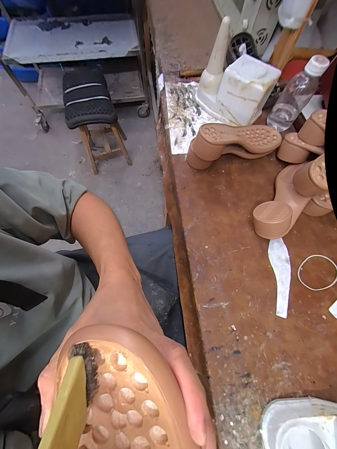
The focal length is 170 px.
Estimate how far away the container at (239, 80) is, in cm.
46.5
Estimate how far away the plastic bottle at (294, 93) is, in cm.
44.6
